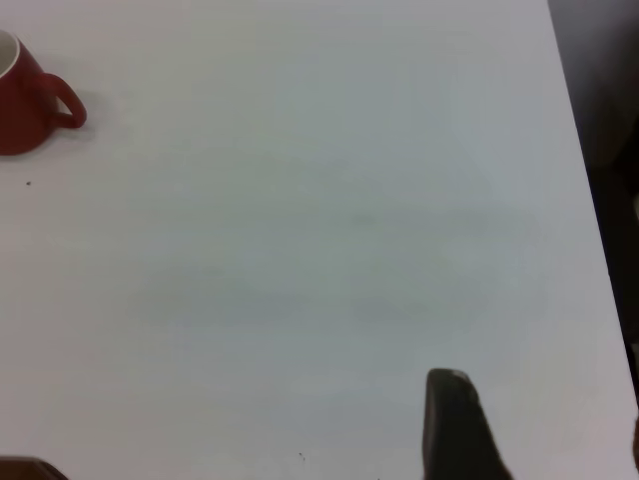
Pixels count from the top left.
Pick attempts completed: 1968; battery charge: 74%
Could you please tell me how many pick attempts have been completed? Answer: 1968 pick attempts
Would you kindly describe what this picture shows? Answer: A red mug with a pale inside sits at the upper left of a mostly bare white surface, with a dark gripper finger at the bottom and a dark area beyond the right edge.
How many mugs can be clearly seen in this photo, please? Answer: There is one mug.
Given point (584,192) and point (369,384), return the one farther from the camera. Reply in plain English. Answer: It's point (584,192).
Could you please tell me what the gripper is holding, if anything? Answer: Nothing
